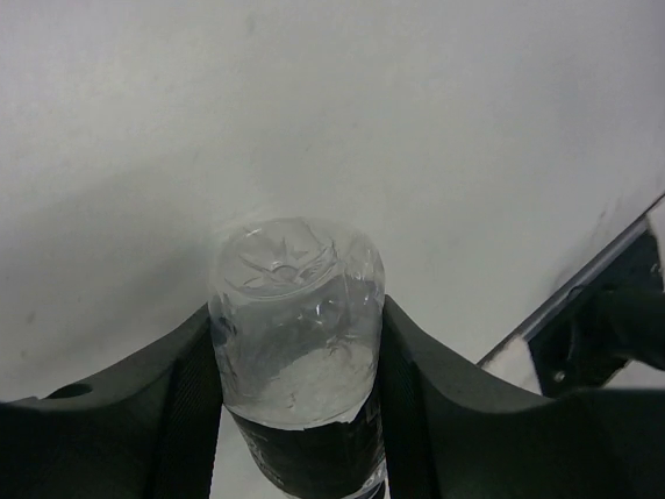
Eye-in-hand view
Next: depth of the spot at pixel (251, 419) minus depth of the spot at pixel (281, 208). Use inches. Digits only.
-4.6
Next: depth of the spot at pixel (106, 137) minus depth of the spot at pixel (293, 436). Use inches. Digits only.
2.8
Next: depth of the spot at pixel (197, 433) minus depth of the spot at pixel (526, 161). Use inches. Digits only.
-9.5
